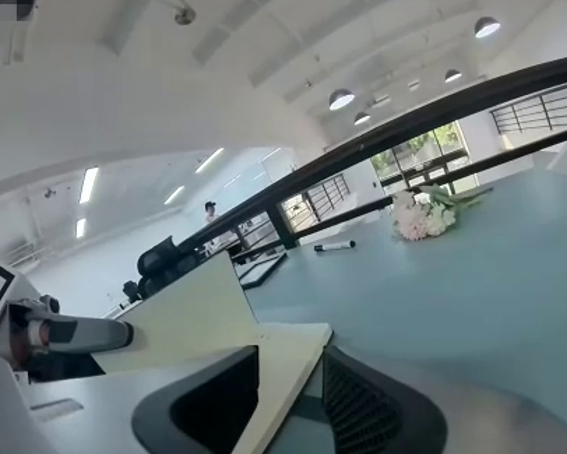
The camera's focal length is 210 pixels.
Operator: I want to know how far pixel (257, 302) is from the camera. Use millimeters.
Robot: 460 mm
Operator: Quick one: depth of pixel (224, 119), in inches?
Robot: 134.4 in
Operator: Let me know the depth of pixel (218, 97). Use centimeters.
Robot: 334.5 cm
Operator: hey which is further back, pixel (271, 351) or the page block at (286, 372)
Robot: Pixel (271, 351)
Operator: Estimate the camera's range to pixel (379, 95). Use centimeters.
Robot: 490.6 cm
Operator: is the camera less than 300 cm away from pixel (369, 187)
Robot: No
